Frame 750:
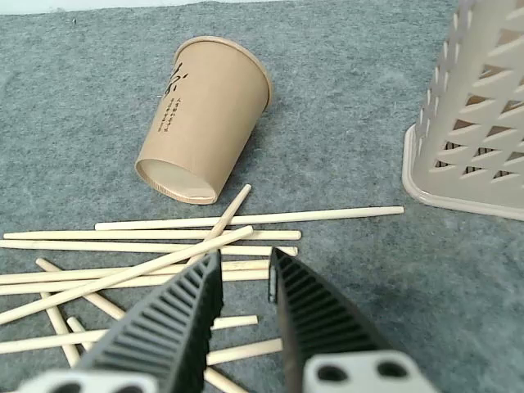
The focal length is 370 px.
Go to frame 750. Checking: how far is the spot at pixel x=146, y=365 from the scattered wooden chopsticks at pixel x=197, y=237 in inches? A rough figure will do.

6 in

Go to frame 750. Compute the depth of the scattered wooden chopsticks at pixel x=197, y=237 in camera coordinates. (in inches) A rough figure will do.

9 in

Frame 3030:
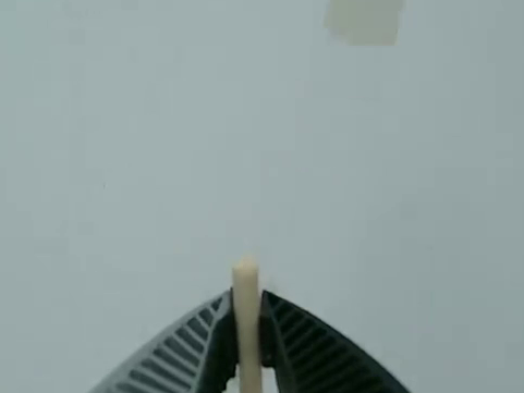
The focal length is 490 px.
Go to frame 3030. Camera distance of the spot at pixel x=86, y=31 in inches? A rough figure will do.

12 in

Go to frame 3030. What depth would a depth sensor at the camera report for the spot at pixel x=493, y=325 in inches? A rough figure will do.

16 in

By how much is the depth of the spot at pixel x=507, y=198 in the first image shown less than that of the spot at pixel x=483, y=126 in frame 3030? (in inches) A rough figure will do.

7 in

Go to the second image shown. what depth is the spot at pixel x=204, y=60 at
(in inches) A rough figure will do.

13 in

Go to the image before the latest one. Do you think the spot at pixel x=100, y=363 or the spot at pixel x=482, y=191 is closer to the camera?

the spot at pixel x=100, y=363

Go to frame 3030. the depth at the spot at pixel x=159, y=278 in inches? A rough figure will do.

14 in

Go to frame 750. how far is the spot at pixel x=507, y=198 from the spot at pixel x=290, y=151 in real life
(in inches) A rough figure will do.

5 in

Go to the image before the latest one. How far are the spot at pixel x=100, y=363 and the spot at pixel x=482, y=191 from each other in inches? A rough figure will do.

8 in

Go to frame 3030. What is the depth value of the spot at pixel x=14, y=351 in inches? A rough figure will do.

13 in

